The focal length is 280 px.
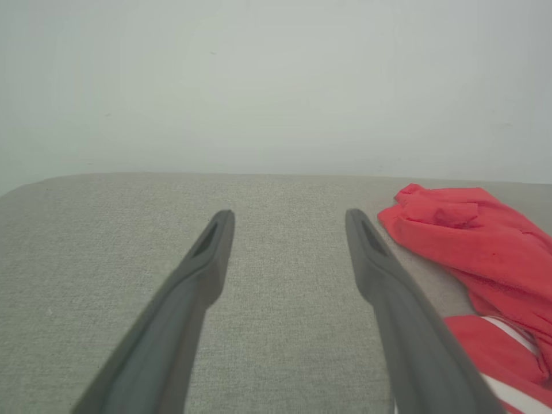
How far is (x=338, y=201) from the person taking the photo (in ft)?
1.25

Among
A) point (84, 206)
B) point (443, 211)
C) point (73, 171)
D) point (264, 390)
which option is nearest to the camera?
point (264, 390)

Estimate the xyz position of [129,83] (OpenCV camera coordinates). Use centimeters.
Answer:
(-26.7, -22.7, 52.2)

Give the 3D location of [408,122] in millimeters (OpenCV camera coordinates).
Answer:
(282, -180, 574)

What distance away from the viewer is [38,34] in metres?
0.47

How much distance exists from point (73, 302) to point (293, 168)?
46.3cm

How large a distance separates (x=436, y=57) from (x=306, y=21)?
26.1 cm

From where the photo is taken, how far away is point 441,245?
254 mm

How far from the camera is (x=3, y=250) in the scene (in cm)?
29.7

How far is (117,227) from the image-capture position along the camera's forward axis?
323mm

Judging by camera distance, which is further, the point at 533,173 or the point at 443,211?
the point at 533,173

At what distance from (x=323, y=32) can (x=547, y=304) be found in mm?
497

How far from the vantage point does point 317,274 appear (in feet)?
0.88

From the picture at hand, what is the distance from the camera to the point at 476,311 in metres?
0.23

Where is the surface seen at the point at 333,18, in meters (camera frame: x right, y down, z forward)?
(0.100, -0.329, 0.470)

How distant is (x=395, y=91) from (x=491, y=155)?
307mm

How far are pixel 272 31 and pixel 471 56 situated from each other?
0.39m

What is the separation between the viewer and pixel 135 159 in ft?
1.98

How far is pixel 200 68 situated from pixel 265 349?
48.4 centimetres

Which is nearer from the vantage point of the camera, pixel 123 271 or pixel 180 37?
pixel 123 271

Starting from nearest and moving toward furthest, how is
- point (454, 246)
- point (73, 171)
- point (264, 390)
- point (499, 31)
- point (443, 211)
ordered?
1. point (264, 390)
2. point (454, 246)
3. point (443, 211)
4. point (499, 31)
5. point (73, 171)

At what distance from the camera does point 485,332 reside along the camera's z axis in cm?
19.3
